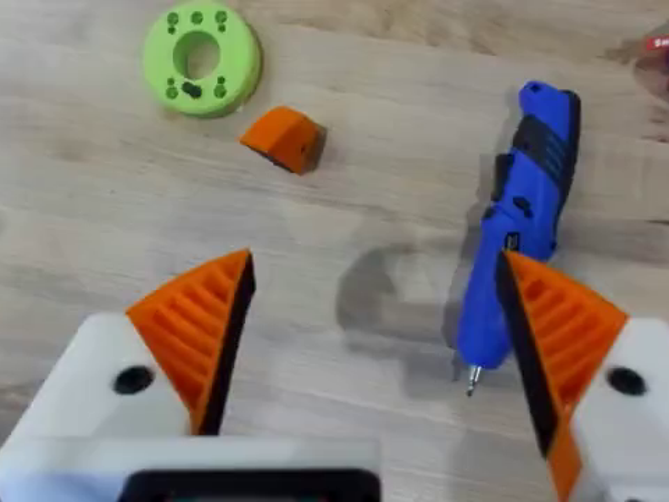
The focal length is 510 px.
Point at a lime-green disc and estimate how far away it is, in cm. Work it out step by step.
Position in the image: (195, 23)
Edges: (144, 57), (261, 57)
Size in pixels = 261 - 144 = 117 px
Actual size ~ 9.0 cm
Distance from the camera = focal length * actual size / size in pixels = 510 * 9.0 / 117 = 39.2 cm
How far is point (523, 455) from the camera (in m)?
0.384
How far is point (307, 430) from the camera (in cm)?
39.8
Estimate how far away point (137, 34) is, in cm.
41.3
